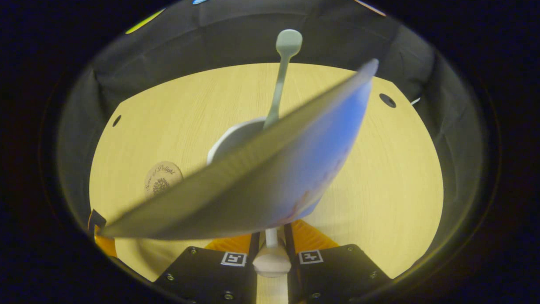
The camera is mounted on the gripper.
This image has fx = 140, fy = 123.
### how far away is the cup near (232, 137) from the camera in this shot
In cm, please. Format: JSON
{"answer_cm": 9.7}

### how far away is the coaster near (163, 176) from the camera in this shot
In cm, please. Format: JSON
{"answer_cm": 16.6}

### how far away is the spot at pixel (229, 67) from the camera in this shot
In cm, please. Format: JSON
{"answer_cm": 30.1}

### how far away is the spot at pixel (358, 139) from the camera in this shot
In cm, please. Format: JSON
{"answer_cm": 19.0}

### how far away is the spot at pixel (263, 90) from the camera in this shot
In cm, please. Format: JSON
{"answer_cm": 24.4}

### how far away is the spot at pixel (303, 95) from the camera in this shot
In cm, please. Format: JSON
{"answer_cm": 23.4}

